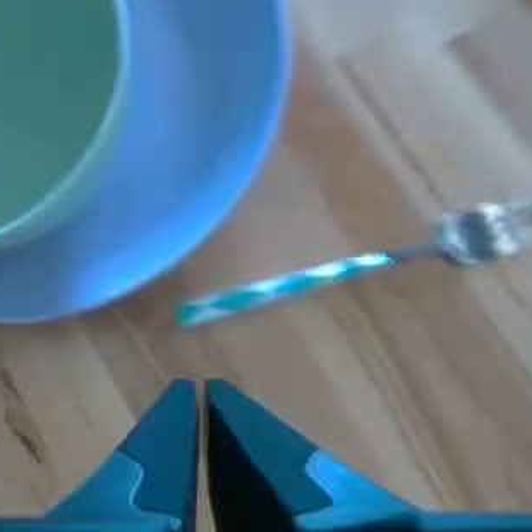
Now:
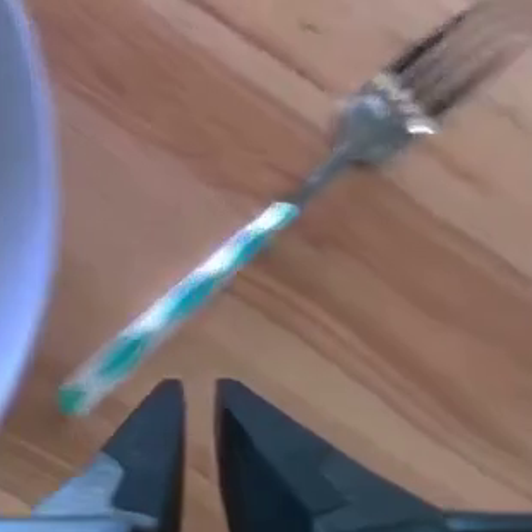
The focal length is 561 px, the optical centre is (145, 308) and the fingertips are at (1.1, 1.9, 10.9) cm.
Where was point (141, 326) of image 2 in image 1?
[256, 287]
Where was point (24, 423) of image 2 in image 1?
[144, 320]
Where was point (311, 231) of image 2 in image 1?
[394, 283]
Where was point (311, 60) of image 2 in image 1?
[438, 179]
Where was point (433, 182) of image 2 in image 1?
[492, 291]
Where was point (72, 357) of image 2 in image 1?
[200, 287]
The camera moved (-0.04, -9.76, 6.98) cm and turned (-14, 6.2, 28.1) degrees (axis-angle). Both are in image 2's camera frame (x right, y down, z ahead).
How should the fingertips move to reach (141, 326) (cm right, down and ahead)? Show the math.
Same point in image 1: (256, 287)
Lens distortion: small
Corrected for the turn = (256, 287) rotated by (14, -6.2, -28.1) degrees = (142, 115)
Disparity in y = 115 − 326 = -211 px
Pixels from centre = 115 − 308 = -193 px
Depth = (focal length × move down − pixels from centre × move ahead) / disparity = (561 × (-9.76) − (-193) × 6.98) / (-211) = (-5475.36 − (-1347.14)) / (-211) = -4128.22 / (-211) = 19.6 cm
Right of the camera = (x − centre x) × depth / focal length = (141 − 145) × 19.6 / 561 = -0.1 cm
Down from the camera = (y − centre y) × depth / focal length = (326 − 308) × 19.6 / 561 = 0.6 cm
Offset = (right, down, depth) − fingertips = (-0.1, 0.6, 19.6) − (1.1, 1.9, 10.9) = (-1.2, -1.3, 8.7) cm
Between the fingers? no
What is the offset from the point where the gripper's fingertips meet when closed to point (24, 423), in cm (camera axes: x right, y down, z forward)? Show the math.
Same point in image 1: (144, 320)
Lens distortion: small
Corrected for the turn = (144, 320) rotated by (14, -6.2, -28.1) degrees = (57, 200)
Disparity in y = 200 − 423 = -223 px
Pixels from centre = 200 − 308 = -108 px
Depth = (focal length × move down − pixels from centre × move ahead) / disparity = (561 × (-9.76) − (-108) × 6.98) / (-223) = (-5475.36 − (-753.84)) / (-223) = -4721.52 / (-223) = 21.2 cm
Right of the camera = (x − centre x) × depth / focal length = (24 − 145) × 21.2 / 561 = -4.6 cm
Down from the camera = (y − centre y) × depth / focal length = (423 − 308) × 21.2 / 561 = 4.3 cm
Offset = (right, down, depth) − fingertips = (-4.6, 4.3, 21.2) − (1.1, 1.9, 10.9) = (-5.7, 2.4, 10.3) cm
Between the fingers? no
